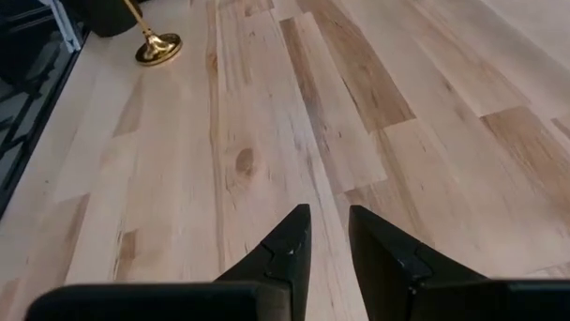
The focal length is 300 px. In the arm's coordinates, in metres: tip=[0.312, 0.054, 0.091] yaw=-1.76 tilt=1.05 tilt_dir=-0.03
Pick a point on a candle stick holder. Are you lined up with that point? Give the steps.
Candle stick holder: at (161, 47)
Spot straight below the gripper: (366, 298)
Error right in the picture ≈ -0.239 m
Error up in the picture ≈ 0.336 m
Picture right, in the arm's axes = (cos(yaw), sin(yaw)) = (cos(-1.76), sin(-1.76)) = (-0.188, -0.982)
Picture up, in the arm's axes = (-sin(yaw), cos(yaw)) = (0.982, -0.188)
Move = error right * picture right + error up * picture up = -0.239 * (-0.188, -0.982) + 0.336 * (0.982, -0.188) = (0.375, 0.172) m
New position = tip + move = (0.312, 0.054) + (0.375, 0.172) = (0.687, 0.226) m
Length of the move = sqrt(0.375^2 + 0.172^2) = 0.413 m
Lined up (within 0.02 m)? 0.413 >= 0.02, so no
